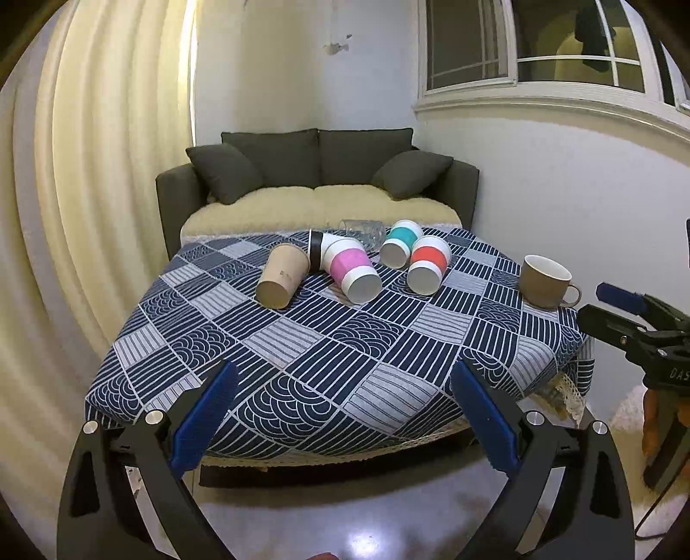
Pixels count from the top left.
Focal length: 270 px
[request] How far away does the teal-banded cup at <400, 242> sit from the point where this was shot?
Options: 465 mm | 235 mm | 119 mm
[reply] 465 mm
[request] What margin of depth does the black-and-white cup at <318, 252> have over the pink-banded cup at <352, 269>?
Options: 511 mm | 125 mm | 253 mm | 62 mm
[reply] 62 mm
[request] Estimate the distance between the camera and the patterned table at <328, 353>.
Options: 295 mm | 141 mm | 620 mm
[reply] 295 mm
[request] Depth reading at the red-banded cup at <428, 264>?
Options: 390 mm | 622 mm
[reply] 390 mm
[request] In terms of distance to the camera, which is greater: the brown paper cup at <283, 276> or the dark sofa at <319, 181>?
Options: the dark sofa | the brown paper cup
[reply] the dark sofa
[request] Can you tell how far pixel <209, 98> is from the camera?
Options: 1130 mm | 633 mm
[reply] 1130 mm
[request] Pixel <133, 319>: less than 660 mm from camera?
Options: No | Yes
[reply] Yes
